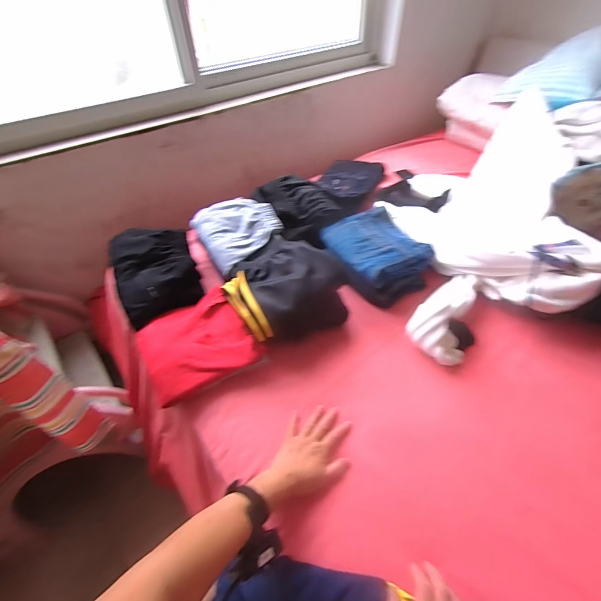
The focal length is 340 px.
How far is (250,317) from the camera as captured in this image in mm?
668

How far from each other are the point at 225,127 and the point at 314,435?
3.258ft

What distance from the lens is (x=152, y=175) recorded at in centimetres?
106.8

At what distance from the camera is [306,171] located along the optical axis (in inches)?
53.65

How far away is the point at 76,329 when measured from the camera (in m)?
1.076

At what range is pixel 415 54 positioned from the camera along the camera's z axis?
1415 millimetres

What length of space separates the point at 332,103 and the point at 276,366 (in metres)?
1.124

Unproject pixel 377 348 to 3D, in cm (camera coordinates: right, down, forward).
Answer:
(16.5, 10.3, 71.9)

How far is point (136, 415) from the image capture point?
863 mm

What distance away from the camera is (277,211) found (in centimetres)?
88.6

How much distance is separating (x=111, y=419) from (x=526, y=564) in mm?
831

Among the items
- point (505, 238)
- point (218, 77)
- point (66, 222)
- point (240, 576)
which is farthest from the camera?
point (218, 77)

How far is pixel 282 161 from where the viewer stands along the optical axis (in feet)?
4.159

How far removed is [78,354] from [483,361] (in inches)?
45.10

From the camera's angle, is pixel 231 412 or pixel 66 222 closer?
pixel 231 412

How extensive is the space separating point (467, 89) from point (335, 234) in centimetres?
99.9

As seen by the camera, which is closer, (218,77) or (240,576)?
(240,576)

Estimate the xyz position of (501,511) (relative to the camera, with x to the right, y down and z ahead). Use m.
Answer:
(0.306, 0.320, 0.510)

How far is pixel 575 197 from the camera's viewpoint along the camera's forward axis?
852 millimetres

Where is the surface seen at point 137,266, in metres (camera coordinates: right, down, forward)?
(-0.397, -0.082, 0.818)

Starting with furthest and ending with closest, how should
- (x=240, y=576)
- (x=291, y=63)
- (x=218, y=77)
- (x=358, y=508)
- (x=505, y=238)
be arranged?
(x=291, y=63)
(x=218, y=77)
(x=505, y=238)
(x=358, y=508)
(x=240, y=576)

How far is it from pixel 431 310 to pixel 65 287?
1.034m

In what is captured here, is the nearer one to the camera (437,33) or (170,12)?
(170,12)
